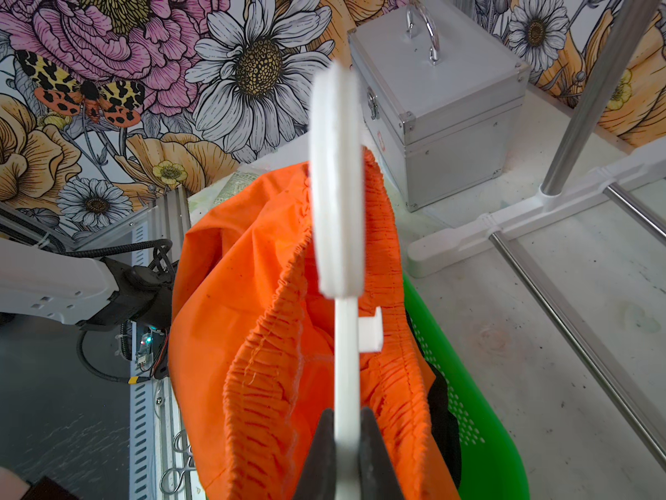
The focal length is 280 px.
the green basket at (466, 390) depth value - 9.5 inches
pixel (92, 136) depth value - 22.1 inches
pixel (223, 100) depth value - 23.2 inches
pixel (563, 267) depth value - 13.8 inches
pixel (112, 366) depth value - 19.3 inches
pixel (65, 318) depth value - 12.6 inches
